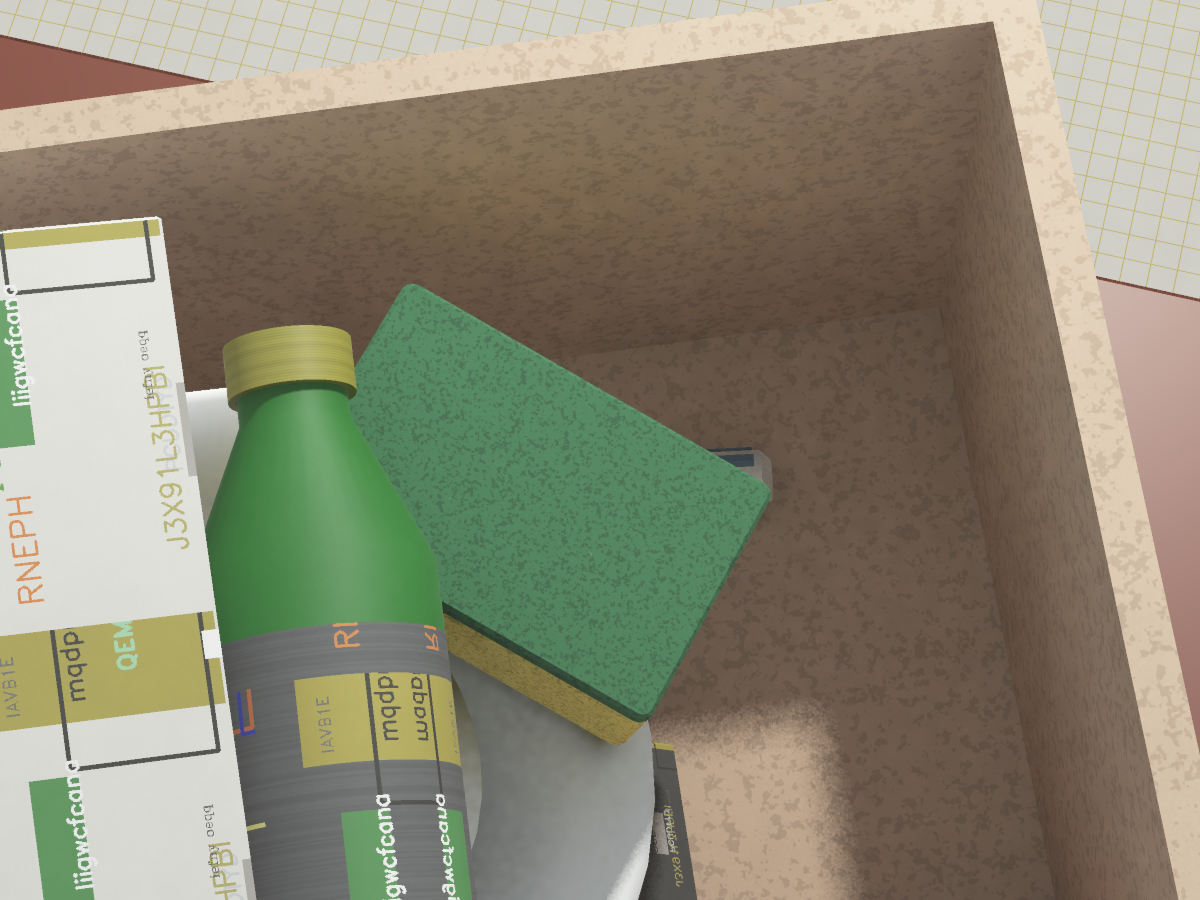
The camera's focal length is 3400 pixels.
Please give distance of the bottle at (331, 642) from the surface at (444, 555). I need it in centimetres. No need to be exact. Use a full sentence. distance from the bottle at (331, 642) to the surface at (444, 555) is roughly 7 cm
Taking depth into account, what's the distance between the sponge at (550, 513) and the surface at (116, 87) (centimetres)? No need to be exact. Use a full sentence. From the sponge at (550, 513) to the surface at (116, 87) it is 27 cm.
What's the depth of the sponge at (550, 513) in this frame (centimetres)? No need to be exact. Use a full sentence. From the viewpoint of this photo, the sponge at (550, 513) is 81 cm away.
How far is the bottle at (331, 642) from where the picture was taken (centimetres)? No need to be exact. Use a full sentence. The bottle at (331, 642) has a depth from the camera of 75 cm.
How far is the surface at (469, 497) to the surface at (817, 721) (centimetres)? No need to be exact. Use a full sentence. Measured in 3D, the distance from the surface at (469, 497) to the surface at (817, 721) is 16 cm.
